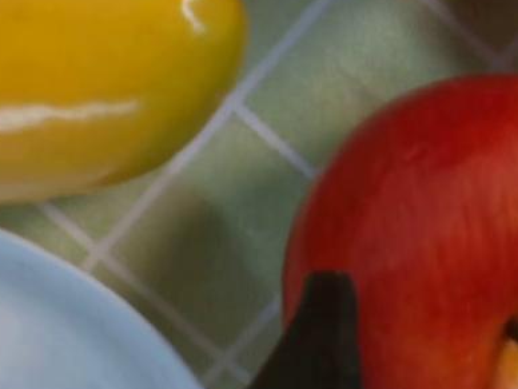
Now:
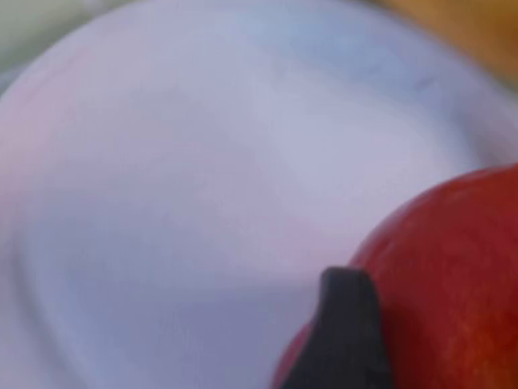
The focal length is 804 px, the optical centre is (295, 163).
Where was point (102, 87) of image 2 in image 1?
out of view
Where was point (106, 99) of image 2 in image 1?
out of view
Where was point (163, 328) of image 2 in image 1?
out of view
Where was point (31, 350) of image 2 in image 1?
out of view
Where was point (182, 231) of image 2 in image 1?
out of view
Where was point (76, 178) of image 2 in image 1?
out of view
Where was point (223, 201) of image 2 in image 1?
out of view
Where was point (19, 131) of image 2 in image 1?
out of view
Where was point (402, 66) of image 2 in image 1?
out of view
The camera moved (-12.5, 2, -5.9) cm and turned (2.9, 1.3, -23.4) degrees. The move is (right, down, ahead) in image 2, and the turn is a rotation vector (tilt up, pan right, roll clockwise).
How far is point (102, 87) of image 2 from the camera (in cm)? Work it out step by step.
In image 1: out of view, so can't triangulate
Depth by eye ≈ 24.2 cm
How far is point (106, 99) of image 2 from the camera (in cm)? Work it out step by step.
In image 1: out of view, so can't triangulate
Depth by eye ≈ 24.4 cm
